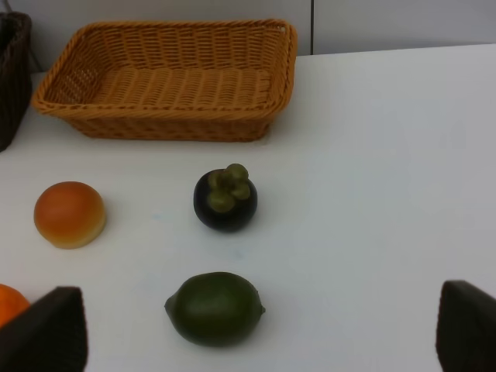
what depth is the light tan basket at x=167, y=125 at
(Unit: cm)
Roughly 53.5 cm from the viewpoint.
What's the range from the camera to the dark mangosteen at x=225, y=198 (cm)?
Somewhere near 43.5 cm.
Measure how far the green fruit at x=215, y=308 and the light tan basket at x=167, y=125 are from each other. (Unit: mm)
roughly 247 mm
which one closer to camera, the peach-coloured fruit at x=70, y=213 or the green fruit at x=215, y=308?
I'd say the green fruit.
